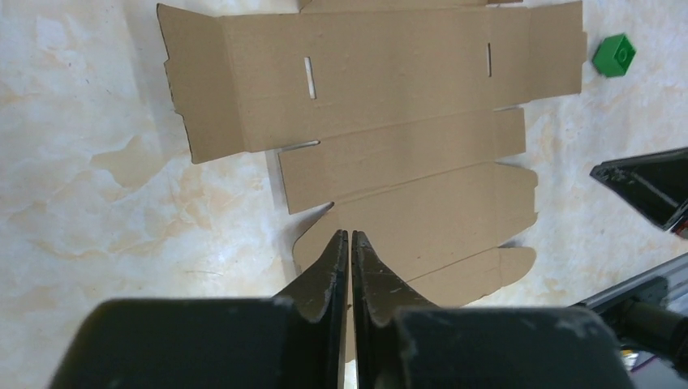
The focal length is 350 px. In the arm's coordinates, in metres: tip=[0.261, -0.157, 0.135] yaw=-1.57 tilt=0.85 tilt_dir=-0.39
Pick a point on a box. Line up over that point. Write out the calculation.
Box: pixel (378, 77)
Going straight down, the gripper lands at: (283, 204)
Error right in the image ~ 0.077 m
Error up in the image ~ 0.099 m
Image right, in the arm's axes = (cos(yaw), sin(yaw)) = (cos(-1.57), sin(-1.57)) = (0.001, -1.000)
Image up, in the arm's axes = (-sin(yaw), cos(yaw)) = (1.000, 0.001)
Move = error right * image right + error up * image up = 0.077 * (0.001, -1.000) + 0.099 * (1.000, 0.001) = (0.099, -0.077) m
New position = tip + move = (0.261, -0.157) + (0.099, -0.077) = (0.360, -0.234) m
Distance to move = sqrt(0.099**2 + (-0.077)**2) = 0.125 m
Lined up to begin with (within 0.02 m)? 0.125 >= 0.02, so no
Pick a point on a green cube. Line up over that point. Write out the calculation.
Green cube: pixel (615, 54)
Going straight down, the gripper lands at: (283, 204)
Error right in the image ~ 0.355 m
Error up in the image ~ 0.147 m
Image right, in the arm's axes = (cos(yaw), sin(yaw)) = (cos(-1.57), sin(-1.57)) = (0.001, -1.000)
Image up, in the arm's axes = (-sin(yaw), cos(yaw)) = (1.000, 0.001)
Move = error right * image right + error up * image up = 0.355 * (0.001, -1.000) + 0.147 * (1.000, 0.001) = (0.147, -0.355) m
New position = tip + move = (0.261, -0.157) + (0.147, -0.355) = (0.408, -0.512) m
Distance to move = sqrt(0.147**2 + (-0.355)**2) = 0.384 m
Lined up to begin with (within 0.02 m)? 0.384 >= 0.02, so no
